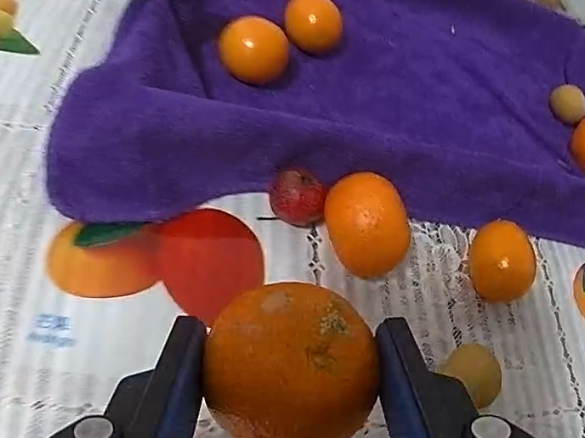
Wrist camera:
Quick check: how far is the small red fruit at <296, 193> from the purple towel at <433, 90>?
roughly 14.1 cm
Set the gripper width for the small orange fruit at <253, 47>: how wide is it?
roughly 3.5 cm
Of the small orange fruit at <253, 47> and the purple towel, which lies nearer to the camera?
the small orange fruit
